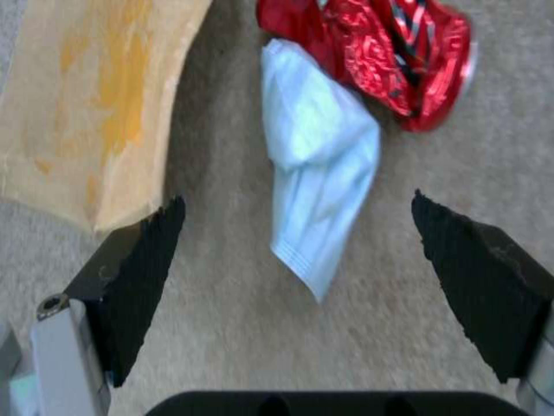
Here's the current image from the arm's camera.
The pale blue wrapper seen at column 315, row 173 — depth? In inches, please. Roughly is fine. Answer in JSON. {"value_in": 6}
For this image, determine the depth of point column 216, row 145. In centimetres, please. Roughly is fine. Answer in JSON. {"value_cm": 20}
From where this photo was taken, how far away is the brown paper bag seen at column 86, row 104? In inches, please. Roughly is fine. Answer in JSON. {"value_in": 6}
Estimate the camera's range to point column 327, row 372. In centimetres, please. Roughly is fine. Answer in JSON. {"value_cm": 19}
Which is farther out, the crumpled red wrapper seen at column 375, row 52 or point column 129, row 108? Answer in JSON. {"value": "crumpled red wrapper seen at column 375, row 52"}
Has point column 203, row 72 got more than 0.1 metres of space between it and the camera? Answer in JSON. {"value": true}
